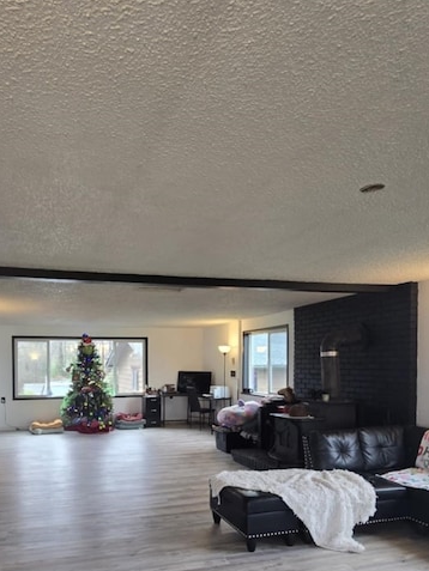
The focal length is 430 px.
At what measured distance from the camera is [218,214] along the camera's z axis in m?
2.73

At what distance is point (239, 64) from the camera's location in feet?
4.63

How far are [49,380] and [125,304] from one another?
13.6ft

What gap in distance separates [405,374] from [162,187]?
4.15 metres

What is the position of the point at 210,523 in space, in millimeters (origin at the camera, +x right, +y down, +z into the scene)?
(-27, 2211, 3624)

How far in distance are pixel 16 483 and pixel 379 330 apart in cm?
494

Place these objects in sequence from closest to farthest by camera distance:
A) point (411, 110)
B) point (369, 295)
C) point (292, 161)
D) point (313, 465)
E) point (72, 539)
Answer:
point (411, 110)
point (292, 161)
point (72, 539)
point (313, 465)
point (369, 295)

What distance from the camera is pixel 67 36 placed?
1.22 metres

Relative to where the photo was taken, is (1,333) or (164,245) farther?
(1,333)

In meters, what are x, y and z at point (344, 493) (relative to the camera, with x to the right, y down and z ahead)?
(1.06, 1.74, 3.43)

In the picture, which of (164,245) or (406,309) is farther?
(406,309)

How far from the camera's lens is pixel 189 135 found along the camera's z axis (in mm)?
1799

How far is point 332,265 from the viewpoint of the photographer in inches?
168

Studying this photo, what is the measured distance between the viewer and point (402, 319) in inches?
213

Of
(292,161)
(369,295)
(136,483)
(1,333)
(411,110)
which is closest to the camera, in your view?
(411,110)

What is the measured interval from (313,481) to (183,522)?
4.02 feet

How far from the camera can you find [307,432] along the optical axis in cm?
471

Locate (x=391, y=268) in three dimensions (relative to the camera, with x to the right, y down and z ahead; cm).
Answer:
(166, -9, 455)

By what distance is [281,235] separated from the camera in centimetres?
322

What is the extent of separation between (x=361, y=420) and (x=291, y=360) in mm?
1862

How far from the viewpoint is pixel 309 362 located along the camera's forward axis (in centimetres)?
691

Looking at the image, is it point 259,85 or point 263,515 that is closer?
point 259,85

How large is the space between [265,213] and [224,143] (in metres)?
0.93
